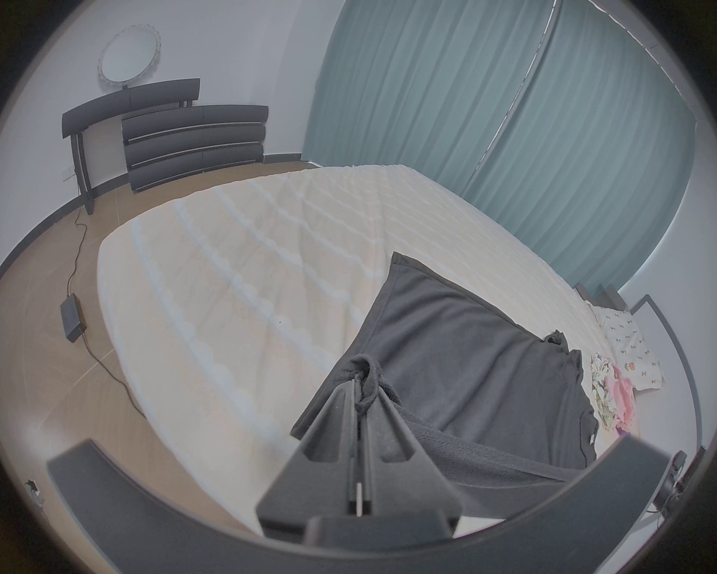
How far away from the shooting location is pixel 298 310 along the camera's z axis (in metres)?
0.21

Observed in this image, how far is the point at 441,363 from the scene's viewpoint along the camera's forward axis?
21.2 centimetres

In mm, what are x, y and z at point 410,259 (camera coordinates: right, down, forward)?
(92, -48, 324)

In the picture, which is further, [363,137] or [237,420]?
[363,137]

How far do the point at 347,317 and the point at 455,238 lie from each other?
1.471 ft

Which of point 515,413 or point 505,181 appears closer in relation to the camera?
point 515,413

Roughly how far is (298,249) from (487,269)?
46.9 cm

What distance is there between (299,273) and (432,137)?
162.2cm

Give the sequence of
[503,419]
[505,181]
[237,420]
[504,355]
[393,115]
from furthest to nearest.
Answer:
1. [393,115]
2. [505,181]
3. [504,355]
4. [503,419]
5. [237,420]

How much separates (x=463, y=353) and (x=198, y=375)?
29.7 cm

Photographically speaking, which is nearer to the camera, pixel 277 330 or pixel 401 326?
pixel 277 330

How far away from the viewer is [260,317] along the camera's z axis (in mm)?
186

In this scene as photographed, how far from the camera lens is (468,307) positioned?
0.30 metres

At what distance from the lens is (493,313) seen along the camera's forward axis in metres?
0.31

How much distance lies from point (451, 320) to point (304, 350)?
20.8cm

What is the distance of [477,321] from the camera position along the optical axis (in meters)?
0.28

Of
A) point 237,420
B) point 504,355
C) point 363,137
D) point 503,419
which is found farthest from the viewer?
point 363,137

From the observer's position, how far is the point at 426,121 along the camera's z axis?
1.16m

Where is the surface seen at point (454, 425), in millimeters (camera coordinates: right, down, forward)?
(101, 144, 161)

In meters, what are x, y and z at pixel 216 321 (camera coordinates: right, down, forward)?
(-0.139, 0.035, 0.164)

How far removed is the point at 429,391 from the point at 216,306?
24.0cm

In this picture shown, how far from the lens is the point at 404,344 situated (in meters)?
0.22

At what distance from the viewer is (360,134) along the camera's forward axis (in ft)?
4.92
